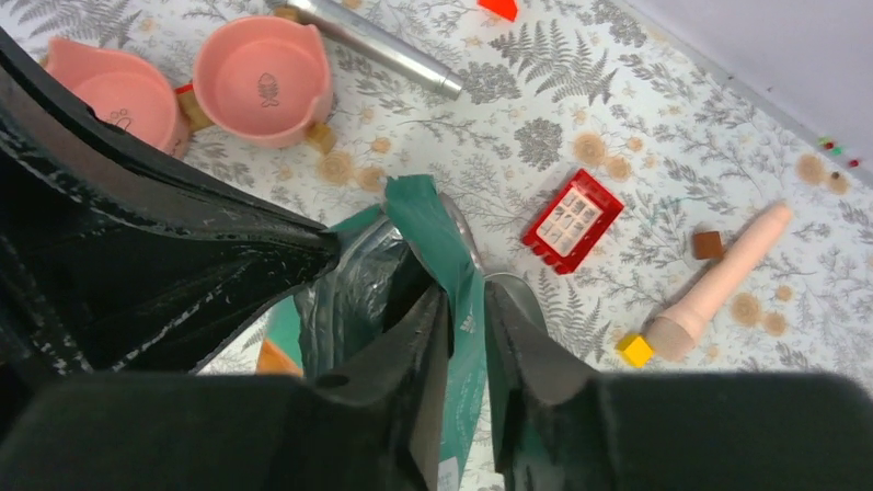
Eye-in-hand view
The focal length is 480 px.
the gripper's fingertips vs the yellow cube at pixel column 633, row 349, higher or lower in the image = higher
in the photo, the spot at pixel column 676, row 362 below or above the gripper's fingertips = below
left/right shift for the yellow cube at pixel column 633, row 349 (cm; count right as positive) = 18
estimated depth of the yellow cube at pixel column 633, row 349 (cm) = 50
